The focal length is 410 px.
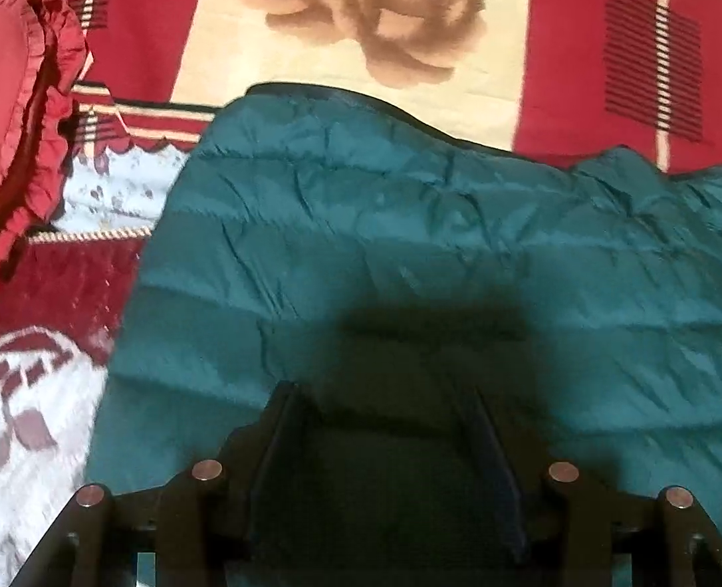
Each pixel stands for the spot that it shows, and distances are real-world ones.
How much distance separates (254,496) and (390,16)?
0.322 metres

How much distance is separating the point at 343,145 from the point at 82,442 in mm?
230

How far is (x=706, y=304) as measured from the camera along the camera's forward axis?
0.130 m

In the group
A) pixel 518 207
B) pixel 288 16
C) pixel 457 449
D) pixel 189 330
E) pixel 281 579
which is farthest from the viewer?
pixel 288 16

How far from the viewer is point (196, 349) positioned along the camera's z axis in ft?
0.454

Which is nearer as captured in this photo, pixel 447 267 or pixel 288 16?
pixel 447 267

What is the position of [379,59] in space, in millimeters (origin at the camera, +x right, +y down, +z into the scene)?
(12, -178, 276)

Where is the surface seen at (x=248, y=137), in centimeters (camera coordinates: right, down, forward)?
(-5.9, -8.1, 19.7)

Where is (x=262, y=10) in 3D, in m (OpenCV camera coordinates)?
(-0.081, -0.224, 0.264)

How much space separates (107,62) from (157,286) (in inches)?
10.79

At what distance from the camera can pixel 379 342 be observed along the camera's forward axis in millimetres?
141

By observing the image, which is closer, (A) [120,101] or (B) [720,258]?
(B) [720,258]

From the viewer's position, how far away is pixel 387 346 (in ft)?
0.458

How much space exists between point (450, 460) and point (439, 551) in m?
0.028

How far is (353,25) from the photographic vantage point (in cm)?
26.8

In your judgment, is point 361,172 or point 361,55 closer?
point 361,172

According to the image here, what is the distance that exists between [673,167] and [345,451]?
36.4cm

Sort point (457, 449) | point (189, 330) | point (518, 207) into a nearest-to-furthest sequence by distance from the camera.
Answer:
point (457, 449) < point (189, 330) < point (518, 207)

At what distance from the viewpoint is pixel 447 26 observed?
0.264 meters

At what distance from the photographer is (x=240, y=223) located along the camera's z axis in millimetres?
177

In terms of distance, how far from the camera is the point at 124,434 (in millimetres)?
118

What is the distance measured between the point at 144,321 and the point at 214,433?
58 mm

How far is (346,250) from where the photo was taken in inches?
6.63
